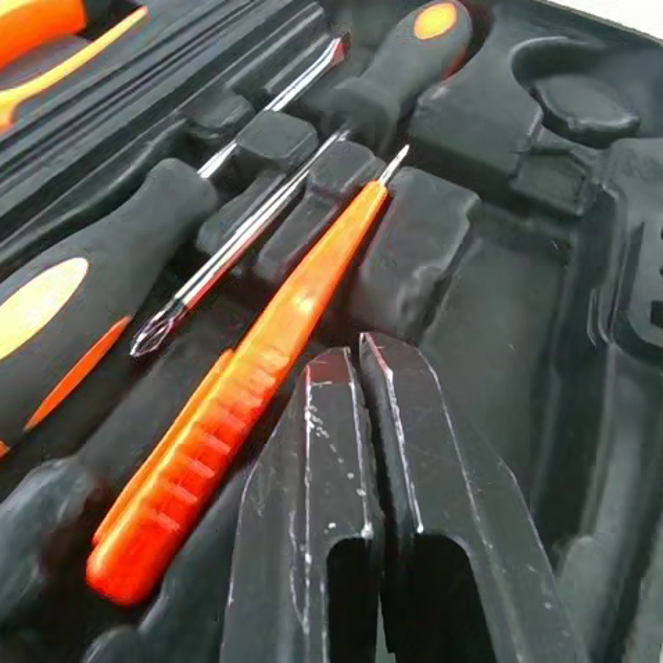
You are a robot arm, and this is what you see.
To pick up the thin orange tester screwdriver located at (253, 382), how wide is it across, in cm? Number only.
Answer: 1.2
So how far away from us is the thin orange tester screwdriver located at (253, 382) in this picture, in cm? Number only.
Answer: 10.1
